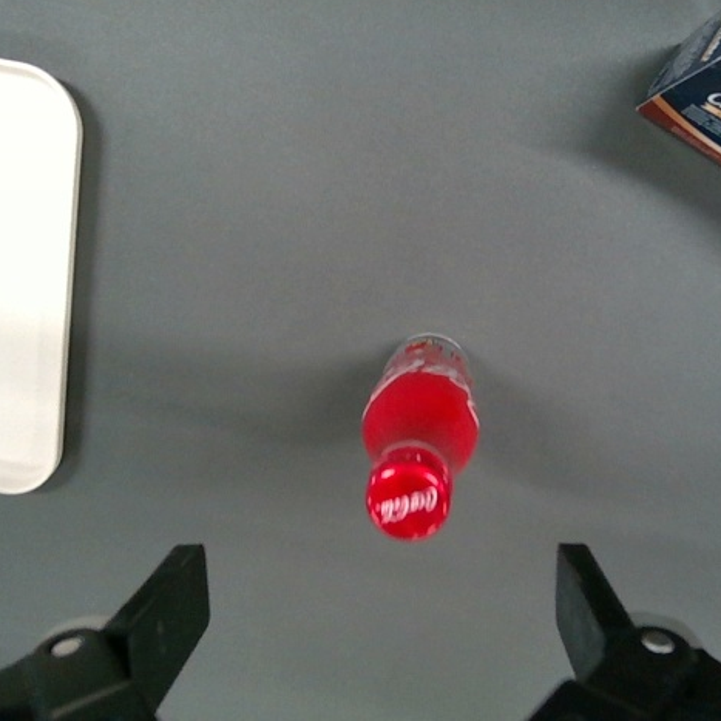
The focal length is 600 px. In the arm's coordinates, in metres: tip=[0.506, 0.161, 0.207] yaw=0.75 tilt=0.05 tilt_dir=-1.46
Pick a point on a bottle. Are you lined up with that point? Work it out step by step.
Bottle: at (422, 419)
Spot straight below the gripper: (387, 497)
Offset right in the picture ~ 0.011 m
Offset up in the picture ~ 0.012 m
Picture right, in the arm's axes = (cos(yaw), sin(yaw)) = (cos(0.75), sin(0.75)) = (0.732, 0.682)
Picture up, in the arm's axes = (-sin(yaw), cos(yaw)) = (-0.682, 0.732)
Move = offset right * picture right + offset up * picture up = 0.011 * (0.732, 0.682) + 0.012 * (-0.682, 0.732) = (0.000, 0.016) m
New position = tip + move = (0.506, 0.161) + (0.000, 0.016) = (0.506, 0.177) m
Distance to move = sqrt(0.000**2 + 0.016**2) = 0.016 m
Lined up (within 0.02 m)? 0.016 < 0.02, so yes
